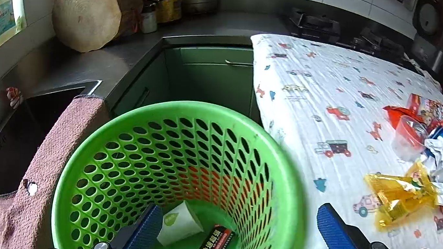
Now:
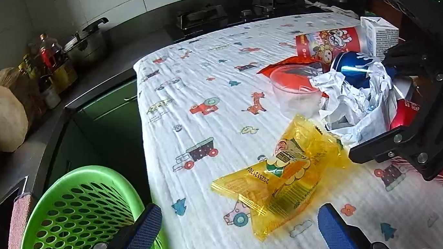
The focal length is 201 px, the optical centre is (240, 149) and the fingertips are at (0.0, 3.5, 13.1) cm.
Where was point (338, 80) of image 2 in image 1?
out of view
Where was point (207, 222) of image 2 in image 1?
[342, 205]
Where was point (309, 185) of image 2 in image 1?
[406, 208]
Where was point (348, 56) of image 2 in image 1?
out of view
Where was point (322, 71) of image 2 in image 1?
[426, 133]
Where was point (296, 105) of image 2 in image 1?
[400, 147]
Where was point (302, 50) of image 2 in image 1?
[413, 107]
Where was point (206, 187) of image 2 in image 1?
[343, 178]
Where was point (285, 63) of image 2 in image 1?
[403, 112]
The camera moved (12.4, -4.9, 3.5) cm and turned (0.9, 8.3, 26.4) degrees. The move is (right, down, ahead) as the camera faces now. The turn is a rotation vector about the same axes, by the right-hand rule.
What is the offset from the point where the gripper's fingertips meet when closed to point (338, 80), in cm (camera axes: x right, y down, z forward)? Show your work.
Same point in image 1: out of view, so can't triangulate
Depth ≈ 15.5 cm
Right of the camera ≈ 8.7 cm
Down from the camera ≈ -6.1 cm
From the fingertips = (right, down, depth) − fingertips = (8.7, -6.1, 15.5) − (0.0, 3.5, 13.1) = (8.7, -9.6, 2.4) cm
Between the fingers? no
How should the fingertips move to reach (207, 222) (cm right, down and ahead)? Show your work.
Same point in image 1: (342, 205)
Lens distortion: too large to triangulate
Depth ≈ 16.6 cm
Right of the camera ≈ -2.9 cm
Down from the camera ≈ 6.3 cm
From the fingertips = (right, down, depth) − fingertips = (-2.9, 6.3, 16.6) − (0.0, 3.5, 13.1) = (-2.9, 2.8, 3.5) cm
Between the fingers? no
